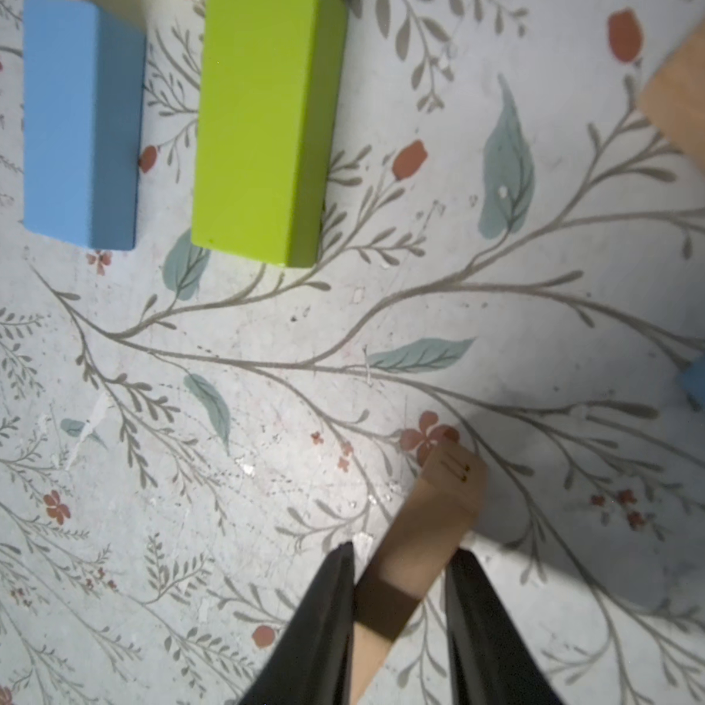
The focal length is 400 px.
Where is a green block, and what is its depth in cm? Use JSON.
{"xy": [275, 45], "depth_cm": 9.0}
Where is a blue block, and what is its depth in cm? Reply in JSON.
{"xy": [83, 52], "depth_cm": 10.6}
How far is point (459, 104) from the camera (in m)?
0.094
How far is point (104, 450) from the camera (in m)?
0.148
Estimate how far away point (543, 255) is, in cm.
9.3
